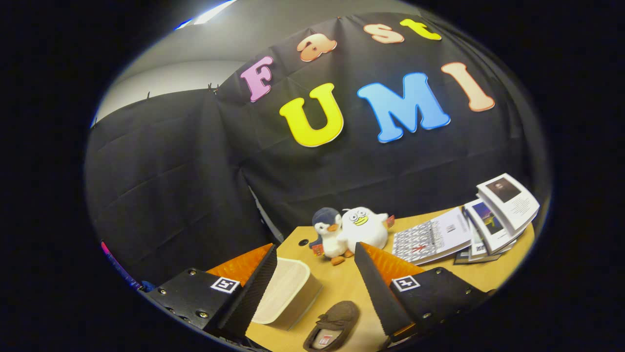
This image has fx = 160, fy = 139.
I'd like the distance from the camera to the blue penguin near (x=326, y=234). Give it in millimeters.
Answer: The camera is 499mm from the blue penguin near (x=326, y=234).
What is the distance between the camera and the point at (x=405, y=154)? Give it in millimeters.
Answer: Maybe 574mm.
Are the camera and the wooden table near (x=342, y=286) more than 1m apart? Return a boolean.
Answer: false
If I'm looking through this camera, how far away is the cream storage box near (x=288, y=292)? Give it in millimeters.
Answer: Roughly 406mm.
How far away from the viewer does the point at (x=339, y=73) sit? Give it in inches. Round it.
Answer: Around 22in.
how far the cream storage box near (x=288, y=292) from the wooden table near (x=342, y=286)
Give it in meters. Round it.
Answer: About 0.18m apart.
